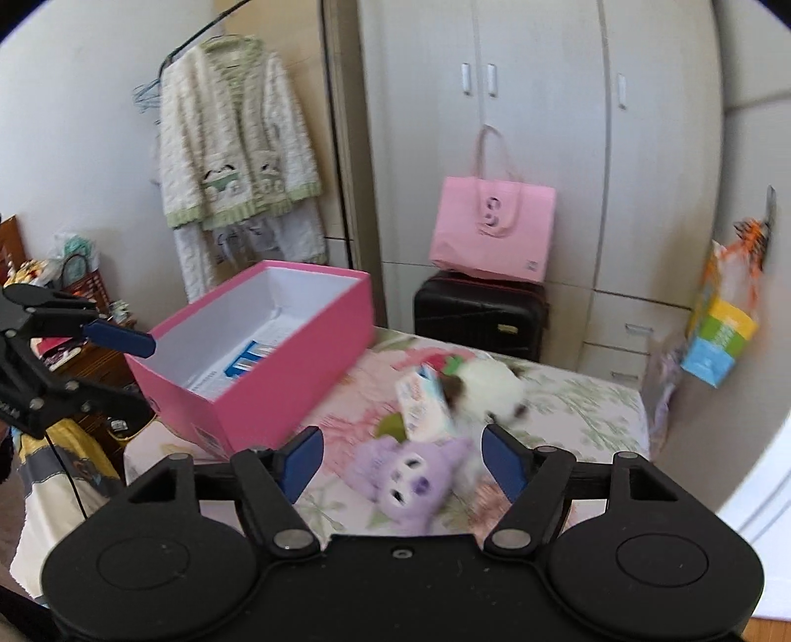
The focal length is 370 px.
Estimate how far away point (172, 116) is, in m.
0.738
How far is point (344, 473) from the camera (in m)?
0.345
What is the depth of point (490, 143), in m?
0.867
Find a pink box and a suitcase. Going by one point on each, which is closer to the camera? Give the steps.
Pink box: pixel (277, 366), depth ≈ 35.5 cm
Suitcase: pixel (479, 316), depth ≈ 92.2 cm
Depths: 35.5 < 92.2
Answer: pink box
